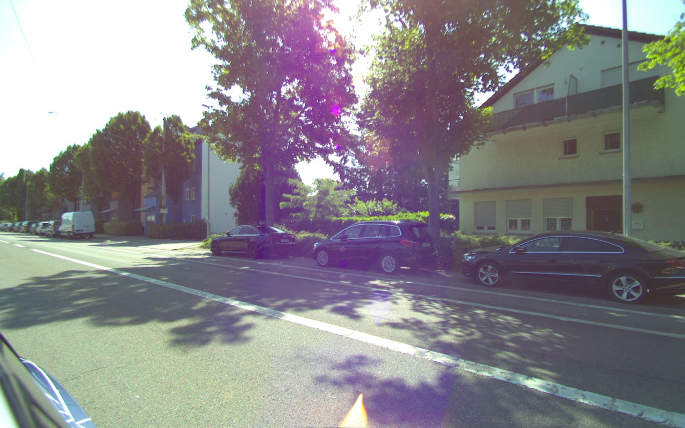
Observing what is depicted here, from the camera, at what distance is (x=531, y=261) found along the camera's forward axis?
8.23m

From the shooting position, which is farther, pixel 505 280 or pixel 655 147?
pixel 655 147

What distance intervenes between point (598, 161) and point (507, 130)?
4.00 meters

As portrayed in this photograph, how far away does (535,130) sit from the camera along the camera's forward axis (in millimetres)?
16978

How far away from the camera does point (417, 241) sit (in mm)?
10550

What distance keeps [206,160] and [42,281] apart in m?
27.8

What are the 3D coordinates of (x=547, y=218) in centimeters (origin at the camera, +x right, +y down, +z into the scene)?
(1027, 27, 1736)

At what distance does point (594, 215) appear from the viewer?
1569cm

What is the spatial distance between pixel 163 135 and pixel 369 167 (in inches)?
755

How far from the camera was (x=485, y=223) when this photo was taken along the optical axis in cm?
1960

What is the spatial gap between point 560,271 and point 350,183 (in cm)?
2736

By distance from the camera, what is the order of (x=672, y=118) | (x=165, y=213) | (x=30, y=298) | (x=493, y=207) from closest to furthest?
(x=30, y=298), (x=672, y=118), (x=493, y=207), (x=165, y=213)

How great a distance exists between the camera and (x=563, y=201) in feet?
54.9

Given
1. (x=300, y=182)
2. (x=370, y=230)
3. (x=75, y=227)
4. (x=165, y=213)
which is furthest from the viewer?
(x=75, y=227)

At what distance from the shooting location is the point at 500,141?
1895 cm

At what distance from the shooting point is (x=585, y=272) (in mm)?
7544

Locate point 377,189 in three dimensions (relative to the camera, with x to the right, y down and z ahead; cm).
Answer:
(470, -263, 4170)

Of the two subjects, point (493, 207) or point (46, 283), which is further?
point (493, 207)

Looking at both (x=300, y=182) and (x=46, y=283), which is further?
(x=300, y=182)

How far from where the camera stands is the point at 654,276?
6.73m

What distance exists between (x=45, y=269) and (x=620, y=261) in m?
15.1

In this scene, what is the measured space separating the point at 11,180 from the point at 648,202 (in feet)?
316

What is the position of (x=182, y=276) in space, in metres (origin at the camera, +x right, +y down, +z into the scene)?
(-4.14, 1.66, 9.55)
